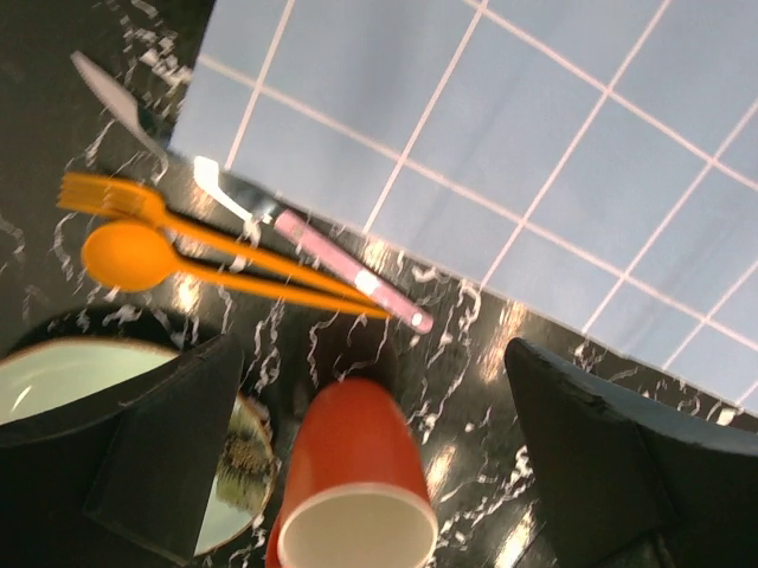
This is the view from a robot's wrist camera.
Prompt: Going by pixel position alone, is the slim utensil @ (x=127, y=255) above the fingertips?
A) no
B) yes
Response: B

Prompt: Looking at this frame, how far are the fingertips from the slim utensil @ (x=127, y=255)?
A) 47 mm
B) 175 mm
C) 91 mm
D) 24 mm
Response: B

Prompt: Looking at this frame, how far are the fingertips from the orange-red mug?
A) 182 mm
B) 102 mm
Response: A

